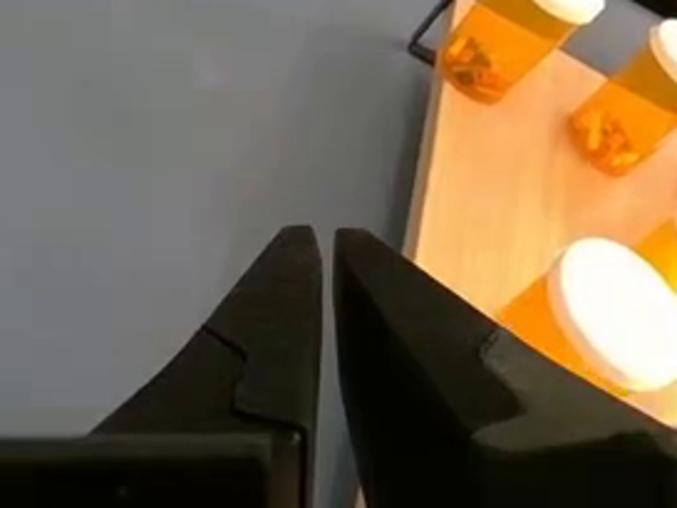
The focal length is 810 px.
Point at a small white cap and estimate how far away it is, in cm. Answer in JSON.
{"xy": [613, 303], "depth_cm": 22.5}
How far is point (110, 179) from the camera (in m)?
0.319
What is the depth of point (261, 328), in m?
0.075
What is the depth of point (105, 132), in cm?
33.2
